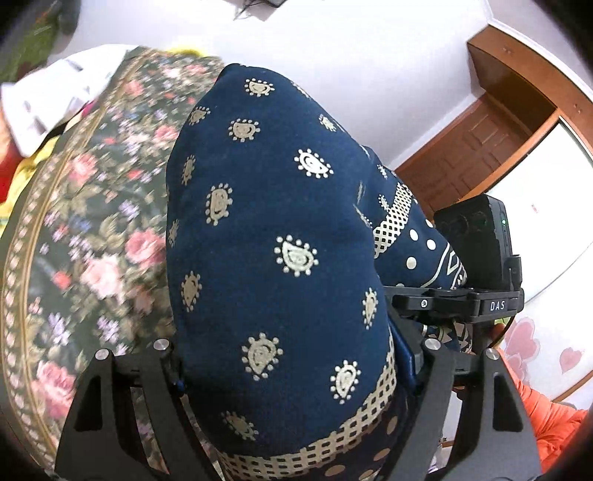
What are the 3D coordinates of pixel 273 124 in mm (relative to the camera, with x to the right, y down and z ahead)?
(-10, -46, 83)

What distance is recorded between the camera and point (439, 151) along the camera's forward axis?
71.84 inches

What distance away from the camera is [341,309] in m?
0.066

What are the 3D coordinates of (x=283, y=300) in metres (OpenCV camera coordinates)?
(-0.004, 0.018, 0.064)

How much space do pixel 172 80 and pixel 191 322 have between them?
1.982ft

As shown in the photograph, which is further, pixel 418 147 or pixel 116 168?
pixel 418 147

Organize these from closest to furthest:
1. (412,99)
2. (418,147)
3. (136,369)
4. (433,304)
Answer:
1. (136,369)
2. (433,304)
3. (412,99)
4. (418,147)

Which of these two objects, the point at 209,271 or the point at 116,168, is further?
the point at 116,168

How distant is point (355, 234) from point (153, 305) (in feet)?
0.767

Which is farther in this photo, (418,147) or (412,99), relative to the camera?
(418,147)

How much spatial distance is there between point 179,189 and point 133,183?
0.259 metres

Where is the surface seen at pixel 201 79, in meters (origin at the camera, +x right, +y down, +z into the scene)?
(-0.259, -0.431, 0.466)

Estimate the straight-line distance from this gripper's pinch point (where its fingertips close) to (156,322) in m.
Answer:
0.177

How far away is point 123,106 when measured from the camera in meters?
0.289

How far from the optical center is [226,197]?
7.5 cm

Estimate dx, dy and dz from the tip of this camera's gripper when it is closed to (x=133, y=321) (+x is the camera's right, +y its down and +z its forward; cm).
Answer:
(-16.6, 5.0, 4.6)

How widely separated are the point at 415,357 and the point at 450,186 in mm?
2218

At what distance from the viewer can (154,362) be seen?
0.060 metres

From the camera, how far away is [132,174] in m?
0.262

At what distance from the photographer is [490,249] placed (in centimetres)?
15.3

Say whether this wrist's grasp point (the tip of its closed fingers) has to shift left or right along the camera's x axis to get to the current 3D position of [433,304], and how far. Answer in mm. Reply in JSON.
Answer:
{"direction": "right", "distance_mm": 77}

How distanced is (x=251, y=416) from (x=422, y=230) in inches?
5.11

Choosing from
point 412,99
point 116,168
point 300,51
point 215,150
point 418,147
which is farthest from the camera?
point 418,147

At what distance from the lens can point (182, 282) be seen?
7.3 centimetres

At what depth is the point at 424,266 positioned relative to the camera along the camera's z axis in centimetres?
11.8

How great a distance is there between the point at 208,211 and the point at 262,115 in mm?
46

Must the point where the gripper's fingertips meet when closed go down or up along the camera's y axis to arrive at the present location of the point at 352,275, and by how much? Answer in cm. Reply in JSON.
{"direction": "up", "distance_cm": 2.3}
